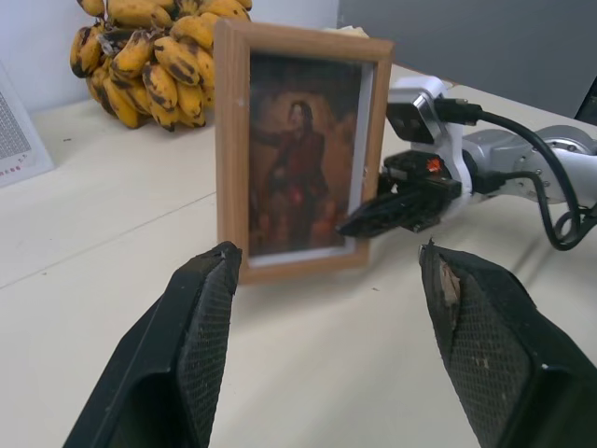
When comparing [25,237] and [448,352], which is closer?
[448,352]

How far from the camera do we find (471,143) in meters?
0.309

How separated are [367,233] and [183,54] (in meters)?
0.358

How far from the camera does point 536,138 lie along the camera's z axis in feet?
0.871

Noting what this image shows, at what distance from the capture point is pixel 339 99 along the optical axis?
247mm

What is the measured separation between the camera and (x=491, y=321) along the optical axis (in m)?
0.067

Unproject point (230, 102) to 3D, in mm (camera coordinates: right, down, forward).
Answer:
(-38, -73, 216)

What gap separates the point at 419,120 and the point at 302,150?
91 mm

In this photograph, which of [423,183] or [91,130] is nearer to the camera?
[423,183]

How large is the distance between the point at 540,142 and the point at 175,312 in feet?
0.960

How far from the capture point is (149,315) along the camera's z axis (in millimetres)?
69

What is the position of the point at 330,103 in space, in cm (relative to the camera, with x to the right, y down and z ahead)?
(2.3, -8.3, 24.6)

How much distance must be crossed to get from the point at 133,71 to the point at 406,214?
41.2cm

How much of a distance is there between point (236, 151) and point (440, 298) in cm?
16.9

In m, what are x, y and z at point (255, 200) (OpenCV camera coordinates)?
(-0.027, -0.018, 0.249)

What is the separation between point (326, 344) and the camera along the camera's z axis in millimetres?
281

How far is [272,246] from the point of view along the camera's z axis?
0.268 meters

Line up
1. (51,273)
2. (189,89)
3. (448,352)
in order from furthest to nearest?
(189,89) > (51,273) > (448,352)

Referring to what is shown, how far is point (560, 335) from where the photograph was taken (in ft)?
0.201

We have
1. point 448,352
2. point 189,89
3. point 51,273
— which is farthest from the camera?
point 189,89

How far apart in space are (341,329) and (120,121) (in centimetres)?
47.6

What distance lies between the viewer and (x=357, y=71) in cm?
24.4

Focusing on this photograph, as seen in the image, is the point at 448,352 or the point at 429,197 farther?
the point at 429,197
